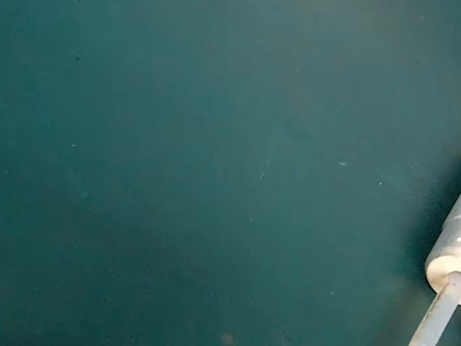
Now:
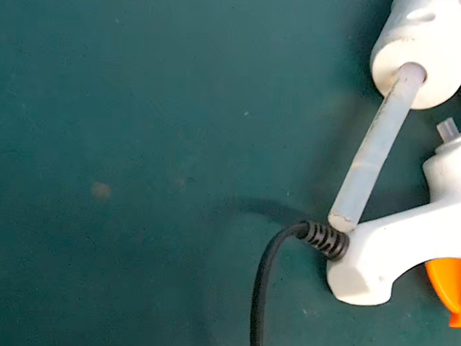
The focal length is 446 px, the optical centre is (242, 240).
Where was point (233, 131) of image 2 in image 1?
[322, 305]
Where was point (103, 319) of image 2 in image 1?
out of view
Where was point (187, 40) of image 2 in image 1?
[296, 235]
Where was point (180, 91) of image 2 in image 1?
[288, 271]
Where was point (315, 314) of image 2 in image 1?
out of view
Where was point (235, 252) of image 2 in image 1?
out of view
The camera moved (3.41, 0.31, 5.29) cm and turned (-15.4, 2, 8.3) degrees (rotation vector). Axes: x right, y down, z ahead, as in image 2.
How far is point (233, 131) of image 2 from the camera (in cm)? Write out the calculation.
Match in image 1: (322, 305)
Lens distortion: small, but non-square pixels can throw off triangulation
Depth by eye ≈ 16.5 cm
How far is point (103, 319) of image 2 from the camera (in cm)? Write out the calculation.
Match in image 1: out of view, so can't triangulate
Depth by eye ≈ 13.8 cm
